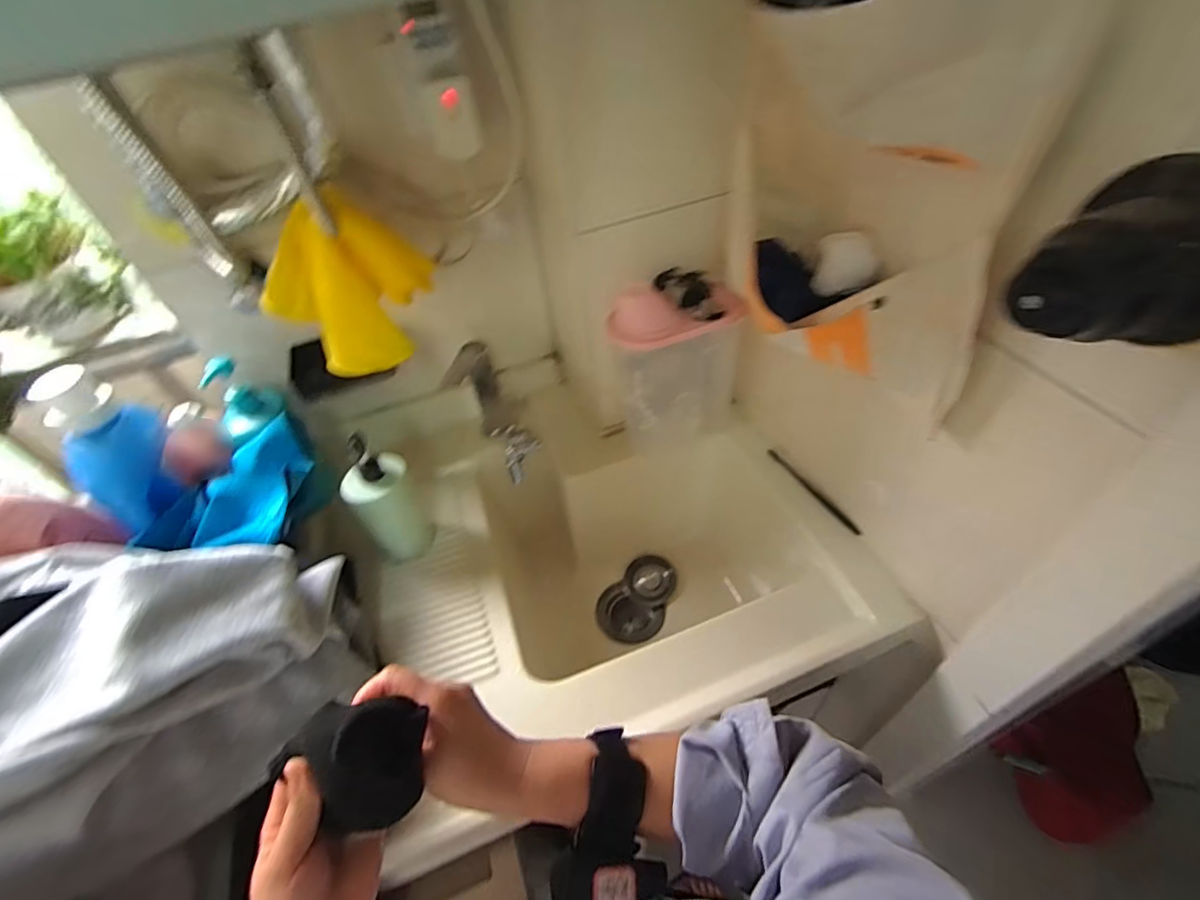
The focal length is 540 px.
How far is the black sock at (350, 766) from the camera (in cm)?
32.1
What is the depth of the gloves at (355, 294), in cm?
55.1
